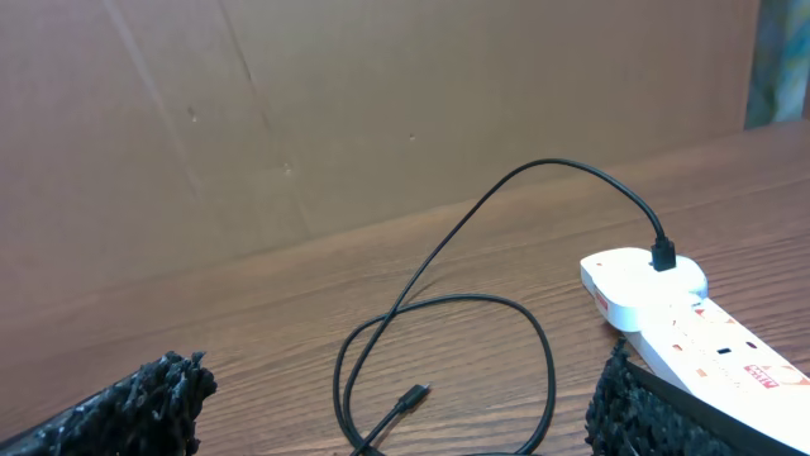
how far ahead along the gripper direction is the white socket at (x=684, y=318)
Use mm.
Around 163 millimetres to go.

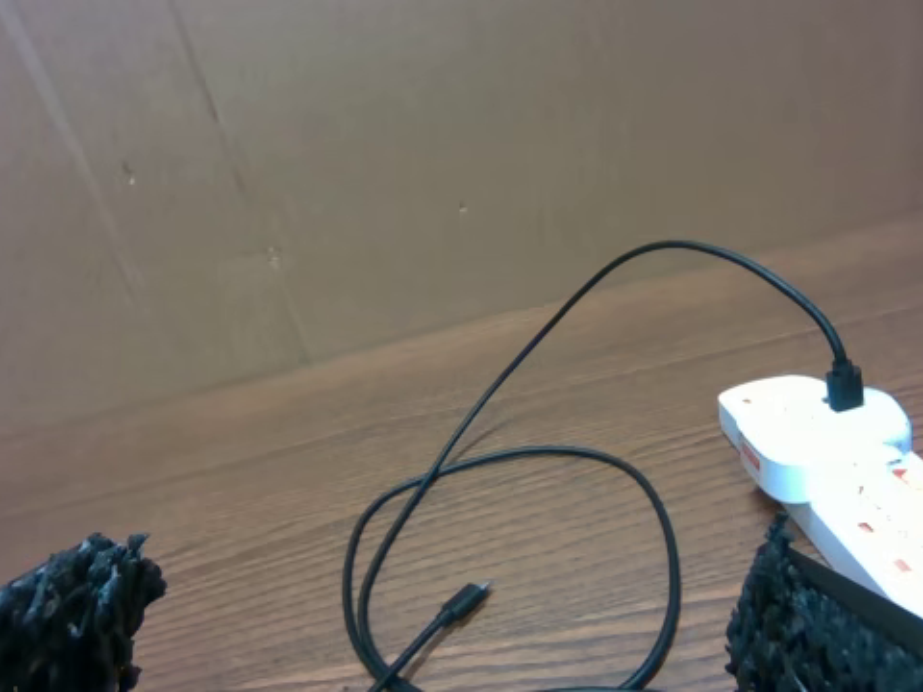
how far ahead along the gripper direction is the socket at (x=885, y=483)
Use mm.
Around 163 millimetres to go.

